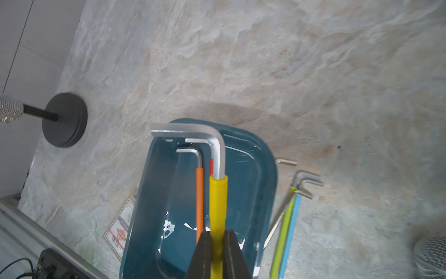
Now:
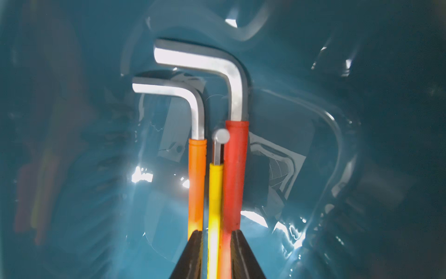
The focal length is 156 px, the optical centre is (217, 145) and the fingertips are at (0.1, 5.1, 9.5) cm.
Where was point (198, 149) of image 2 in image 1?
[200, 172]
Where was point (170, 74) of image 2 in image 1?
[189, 144]
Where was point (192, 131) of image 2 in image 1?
[197, 164]
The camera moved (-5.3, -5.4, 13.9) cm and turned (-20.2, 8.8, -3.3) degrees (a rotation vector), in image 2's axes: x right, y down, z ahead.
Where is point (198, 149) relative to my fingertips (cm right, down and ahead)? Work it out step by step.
Same point in image 1: (200, 172)
Lens distortion: small, but non-square pixels can throw off triangulation
Estimated depth ≈ 9.2 cm
Right of the camera = (x - centre x) · depth / focal length = (198 - 217) · 9.2 / 156 = -1.1 cm
Down from the camera = (y - centre y) · depth / focal length = (149 - 145) · 9.2 / 156 = 0.2 cm
From the fingertips = (right, down, depth) - fingertips = (-1.1, 0.2, 9.2) - (0.1, 5.1, 9.5) = (-1.2, -4.9, -0.3) cm
Between the fingers? no
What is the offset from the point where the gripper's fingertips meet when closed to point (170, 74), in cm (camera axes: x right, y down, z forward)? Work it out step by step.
Same point in image 1: (189, 144)
Lens distortion: small
Without the rotation = (189, 144) rotated by (20.2, -8.8, 3.3) degrees = (162, 82)
Parallax in x = 162 - 170 = -8 px, too small to triangulate
Estimated depth ≈ 8.7 cm
Right of the camera ≈ -2.6 cm
Down from the camera ≈ -3.7 cm
From the fingertips = (right, down, depth) - fingertips = (-2.6, -3.7, 8.7) - (0.1, 5.1, 9.5) = (-2.7, -8.8, -0.8) cm
Between the fingers? no
